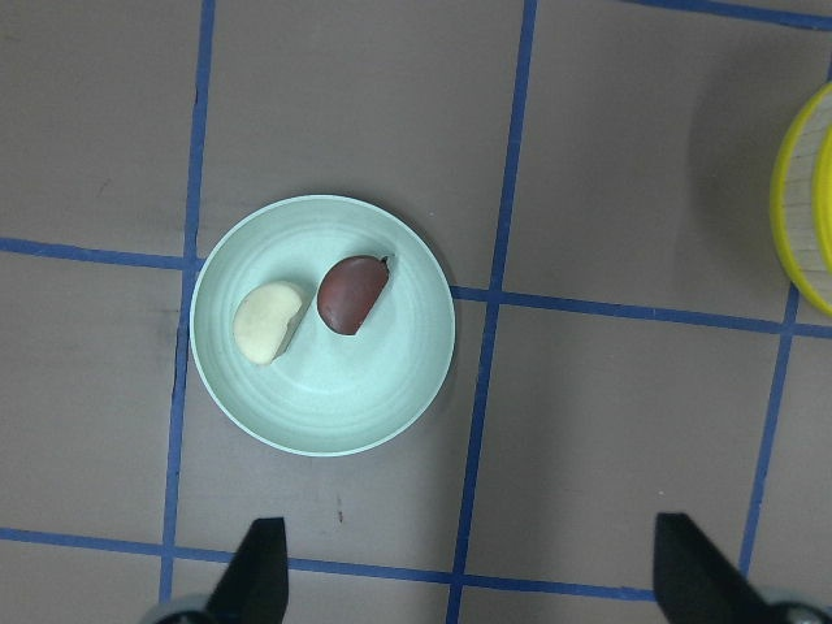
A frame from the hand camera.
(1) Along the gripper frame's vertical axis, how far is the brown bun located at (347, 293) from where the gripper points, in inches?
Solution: 1.7 in up
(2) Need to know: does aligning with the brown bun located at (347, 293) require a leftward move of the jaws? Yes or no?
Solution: yes
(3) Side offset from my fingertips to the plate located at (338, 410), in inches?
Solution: 3.1 in to the left
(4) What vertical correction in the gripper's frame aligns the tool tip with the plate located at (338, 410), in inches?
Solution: 2.1 in down
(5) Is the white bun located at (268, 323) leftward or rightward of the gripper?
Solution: left
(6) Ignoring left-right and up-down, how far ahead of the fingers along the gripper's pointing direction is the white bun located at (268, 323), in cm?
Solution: 28.0 cm
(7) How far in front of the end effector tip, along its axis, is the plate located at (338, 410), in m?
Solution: 0.318 m
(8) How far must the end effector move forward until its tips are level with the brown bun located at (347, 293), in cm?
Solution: 28.1 cm
